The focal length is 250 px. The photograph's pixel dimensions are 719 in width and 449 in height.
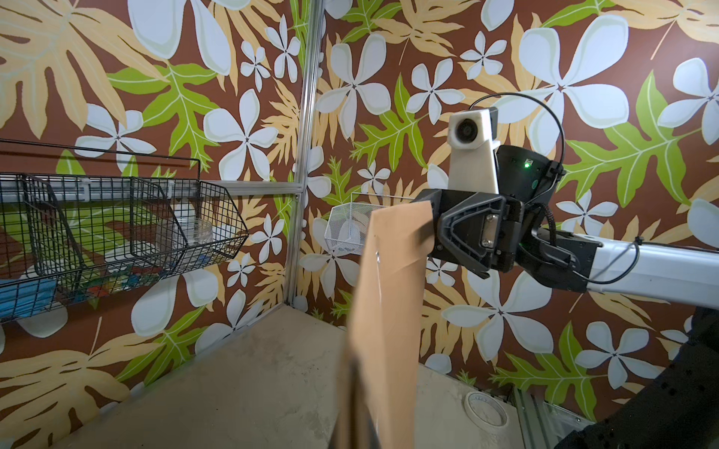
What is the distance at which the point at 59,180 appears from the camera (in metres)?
0.331

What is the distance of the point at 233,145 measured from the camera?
0.591 m

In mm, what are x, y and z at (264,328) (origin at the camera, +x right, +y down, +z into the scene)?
(-263, 284, 714)

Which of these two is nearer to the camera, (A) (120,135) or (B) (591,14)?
(A) (120,135)

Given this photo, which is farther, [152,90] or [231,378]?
[231,378]

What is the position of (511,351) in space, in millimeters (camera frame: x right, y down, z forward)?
(392, 308, 639)

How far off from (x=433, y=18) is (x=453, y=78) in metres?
0.148

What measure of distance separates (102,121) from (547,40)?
832 millimetres

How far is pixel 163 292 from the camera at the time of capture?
1.690 ft

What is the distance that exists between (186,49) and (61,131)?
0.233 m

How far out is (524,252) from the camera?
30.3cm

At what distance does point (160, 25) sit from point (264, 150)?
11.98 inches

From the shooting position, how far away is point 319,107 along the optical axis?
0.794 metres

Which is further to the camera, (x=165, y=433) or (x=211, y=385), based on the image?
(x=211, y=385)

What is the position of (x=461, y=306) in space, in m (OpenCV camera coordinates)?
(0.280, 0.213, 0.678)

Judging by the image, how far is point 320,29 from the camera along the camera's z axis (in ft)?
2.482

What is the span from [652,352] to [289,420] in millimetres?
752

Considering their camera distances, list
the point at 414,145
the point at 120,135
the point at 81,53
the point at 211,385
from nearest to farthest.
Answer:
the point at 81,53 → the point at 120,135 → the point at 211,385 → the point at 414,145

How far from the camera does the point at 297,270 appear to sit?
35.65 inches

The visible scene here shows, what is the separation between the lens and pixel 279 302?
883 mm

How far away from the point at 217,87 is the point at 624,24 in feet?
2.679

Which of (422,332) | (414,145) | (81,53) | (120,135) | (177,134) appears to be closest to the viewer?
(81,53)

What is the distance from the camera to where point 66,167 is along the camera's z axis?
352 mm
